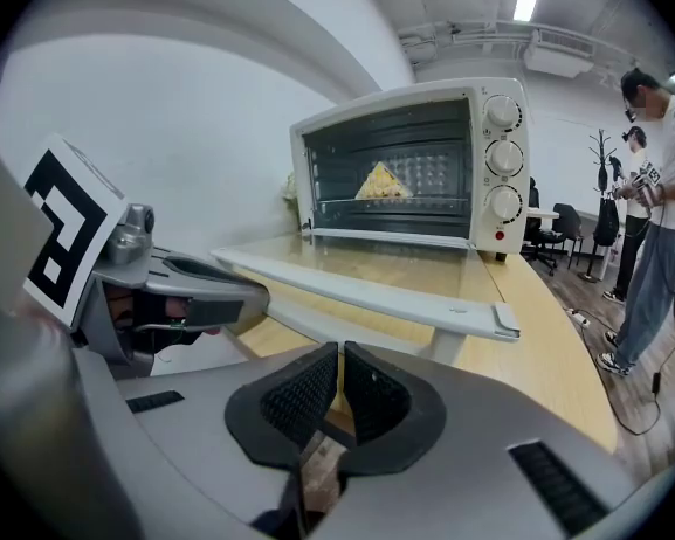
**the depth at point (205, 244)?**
363 mm

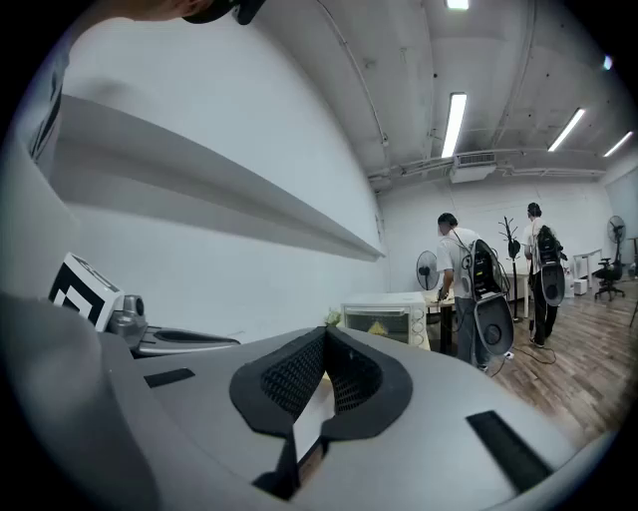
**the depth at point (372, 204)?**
2597 mm

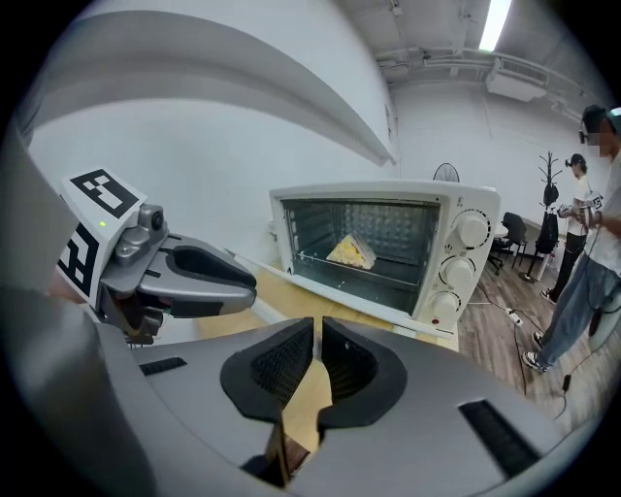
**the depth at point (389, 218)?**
417 mm

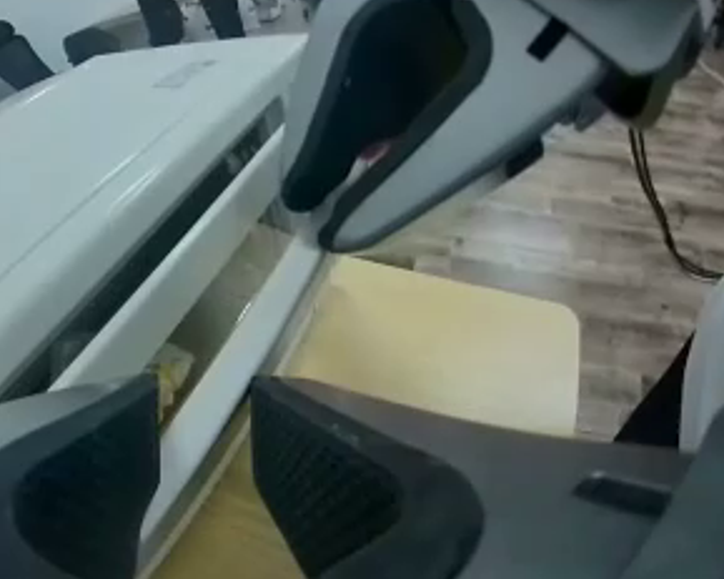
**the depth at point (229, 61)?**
204 mm

